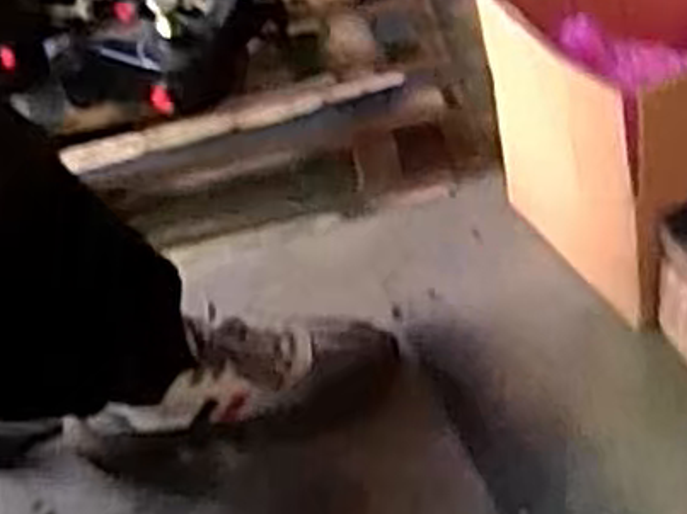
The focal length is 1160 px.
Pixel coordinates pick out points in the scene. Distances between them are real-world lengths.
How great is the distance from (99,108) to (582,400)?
0.52 metres

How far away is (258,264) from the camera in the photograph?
3.527 feet

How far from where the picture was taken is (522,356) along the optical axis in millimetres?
927

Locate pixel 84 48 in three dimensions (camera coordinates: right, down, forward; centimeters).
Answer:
(-23.0, -19.1, 108.3)

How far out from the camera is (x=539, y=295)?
3.151 feet

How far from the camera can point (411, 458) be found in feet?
2.91

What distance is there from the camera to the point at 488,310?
3.170ft

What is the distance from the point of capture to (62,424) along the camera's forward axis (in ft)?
3.18

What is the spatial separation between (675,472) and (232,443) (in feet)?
1.10

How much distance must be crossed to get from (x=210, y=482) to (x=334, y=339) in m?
0.14

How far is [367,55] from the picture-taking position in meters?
1.12

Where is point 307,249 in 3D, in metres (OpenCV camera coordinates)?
(-0.029, -0.008, 1.074)

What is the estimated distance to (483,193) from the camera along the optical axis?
1067 millimetres

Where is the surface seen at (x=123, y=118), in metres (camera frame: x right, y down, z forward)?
(-0.199, -0.130, 1.104)

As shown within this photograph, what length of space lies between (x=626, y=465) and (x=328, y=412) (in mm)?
232

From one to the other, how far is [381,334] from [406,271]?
0.308ft

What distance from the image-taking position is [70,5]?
118.1 cm
